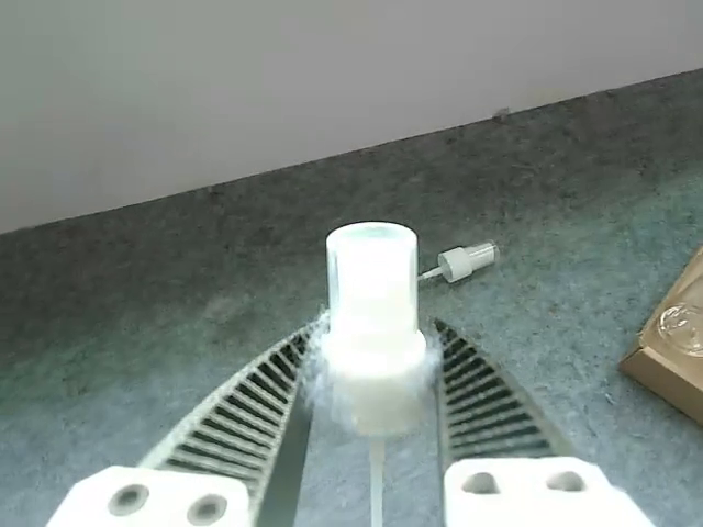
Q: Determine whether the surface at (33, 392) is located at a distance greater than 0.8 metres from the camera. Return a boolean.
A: false
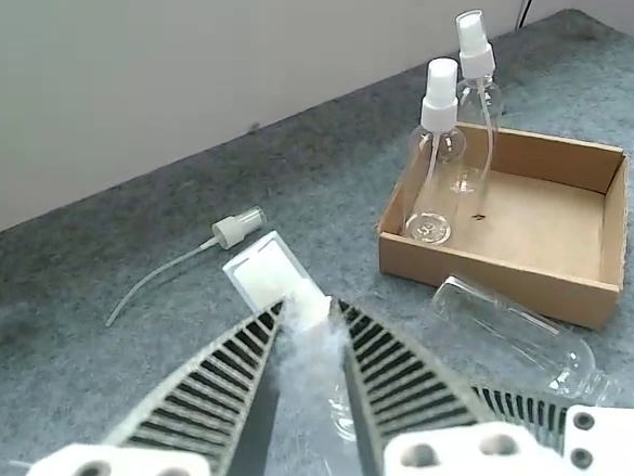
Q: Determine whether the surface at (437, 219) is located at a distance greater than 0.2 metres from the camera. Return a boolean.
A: true
